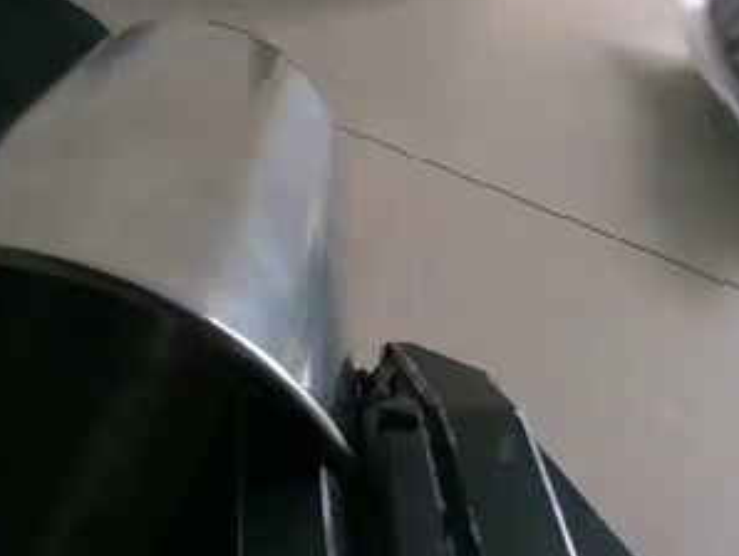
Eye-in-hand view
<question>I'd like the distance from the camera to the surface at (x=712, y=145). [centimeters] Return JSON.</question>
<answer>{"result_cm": 36.6}</answer>
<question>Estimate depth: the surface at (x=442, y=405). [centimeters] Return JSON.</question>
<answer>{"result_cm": 7.6}</answer>
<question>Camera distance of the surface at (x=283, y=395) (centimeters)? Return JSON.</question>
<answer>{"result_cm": 7.1}</answer>
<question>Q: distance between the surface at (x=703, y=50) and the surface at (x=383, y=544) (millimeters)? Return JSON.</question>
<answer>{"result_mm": 350}</answer>
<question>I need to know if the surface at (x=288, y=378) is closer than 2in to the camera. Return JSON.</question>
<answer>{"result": false}</answer>
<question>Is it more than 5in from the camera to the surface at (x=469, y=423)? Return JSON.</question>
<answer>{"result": false}</answer>
